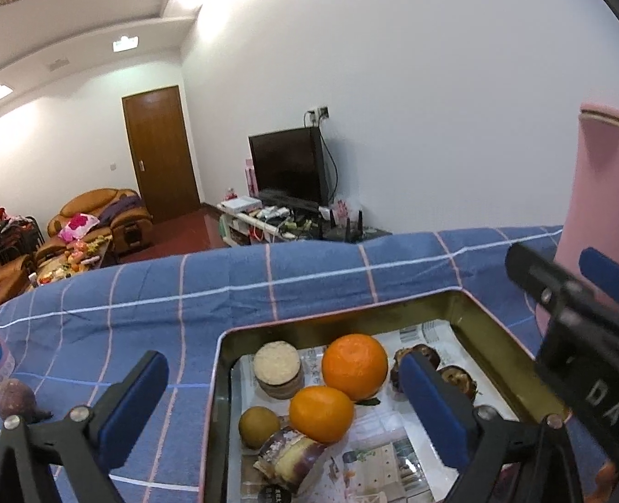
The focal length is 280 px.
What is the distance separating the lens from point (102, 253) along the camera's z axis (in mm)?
1580

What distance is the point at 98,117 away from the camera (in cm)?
283.4

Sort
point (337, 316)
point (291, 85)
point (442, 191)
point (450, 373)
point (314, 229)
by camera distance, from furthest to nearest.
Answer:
point (291, 85) → point (314, 229) → point (442, 191) → point (337, 316) → point (450, 373)

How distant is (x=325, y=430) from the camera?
13.8cm

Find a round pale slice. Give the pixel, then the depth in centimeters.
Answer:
(276,366), 17.5 centimeters

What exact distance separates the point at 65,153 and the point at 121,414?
14.630 ft

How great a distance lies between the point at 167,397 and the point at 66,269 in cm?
186.3

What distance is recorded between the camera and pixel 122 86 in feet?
9.56

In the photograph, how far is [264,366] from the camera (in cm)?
17.5

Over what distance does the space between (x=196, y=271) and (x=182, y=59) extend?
459.3 cm

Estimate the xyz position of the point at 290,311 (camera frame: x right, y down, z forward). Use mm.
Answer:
(-16, 53, 242)

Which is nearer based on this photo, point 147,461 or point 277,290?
point 147,461

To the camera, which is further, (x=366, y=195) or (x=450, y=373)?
(x=366, y=195)

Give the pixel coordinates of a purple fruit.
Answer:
(15, 401)

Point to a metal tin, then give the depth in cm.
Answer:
[218, 423], 13.3 cm

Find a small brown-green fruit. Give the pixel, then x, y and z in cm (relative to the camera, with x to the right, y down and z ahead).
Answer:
(258,426), at (-2.9, 10.3, 14.1)

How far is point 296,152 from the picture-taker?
1.56 metres

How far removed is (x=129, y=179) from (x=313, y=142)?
3282mm

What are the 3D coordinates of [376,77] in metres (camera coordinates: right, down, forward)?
(0.332, -0.819, 1.117)

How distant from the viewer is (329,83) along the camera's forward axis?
1.37 metres

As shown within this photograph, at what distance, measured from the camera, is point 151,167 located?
3.54 meters
